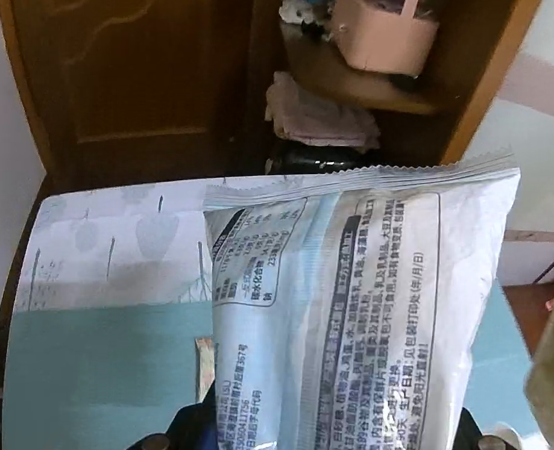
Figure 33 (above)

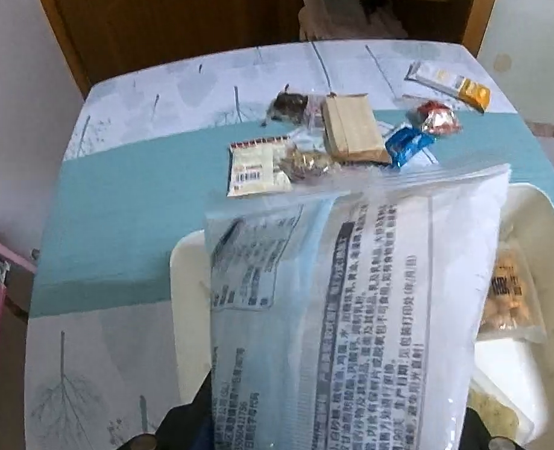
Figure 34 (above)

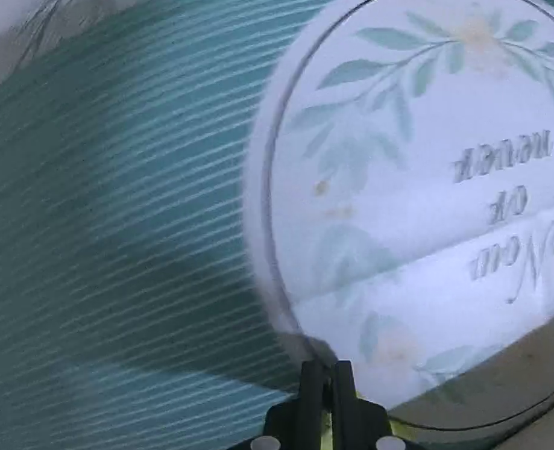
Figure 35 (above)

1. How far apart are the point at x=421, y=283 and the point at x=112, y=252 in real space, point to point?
130 mm
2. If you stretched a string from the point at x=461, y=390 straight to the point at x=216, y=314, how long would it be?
126 mm
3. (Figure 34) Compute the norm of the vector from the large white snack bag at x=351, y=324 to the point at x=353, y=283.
10 mm
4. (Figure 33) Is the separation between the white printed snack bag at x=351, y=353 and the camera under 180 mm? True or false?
true
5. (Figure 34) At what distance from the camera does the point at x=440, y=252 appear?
81 mm
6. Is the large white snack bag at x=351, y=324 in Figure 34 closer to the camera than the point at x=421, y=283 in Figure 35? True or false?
true
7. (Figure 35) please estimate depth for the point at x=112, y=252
137 mm
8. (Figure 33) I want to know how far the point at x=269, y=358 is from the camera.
88 mm
